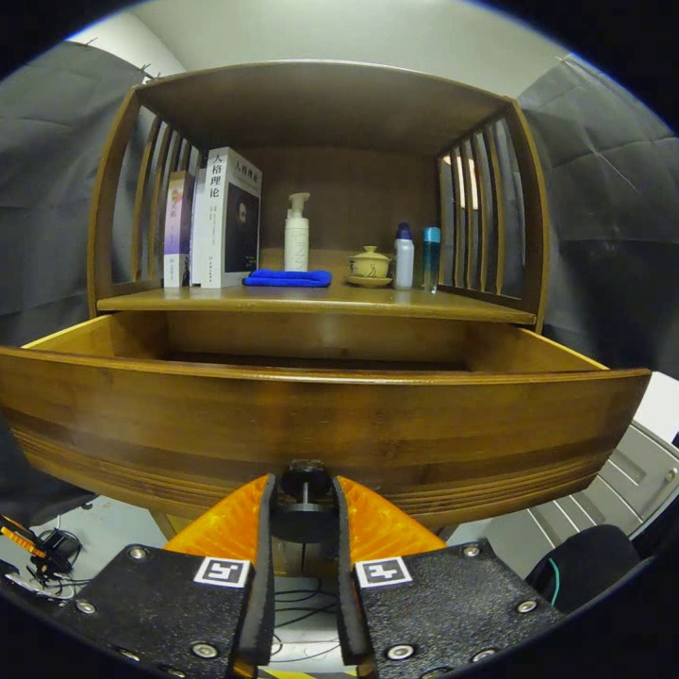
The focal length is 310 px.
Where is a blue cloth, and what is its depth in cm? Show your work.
Position in the image: (276, 279)
Endpoints: (246, 277), (331, 279)
Size in the image = sqrt((331 - 246)^2 + (279 - 277)^2) = 85 px
True size: about 14.0 cm
Distance = focal length * true size / size in the image = 310 * 14.0 / 85 = 51.1 cm
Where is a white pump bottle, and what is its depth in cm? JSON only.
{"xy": [297, 223], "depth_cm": 49.8}
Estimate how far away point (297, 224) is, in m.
0.500
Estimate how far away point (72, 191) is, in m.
0.633
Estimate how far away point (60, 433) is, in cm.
16.5
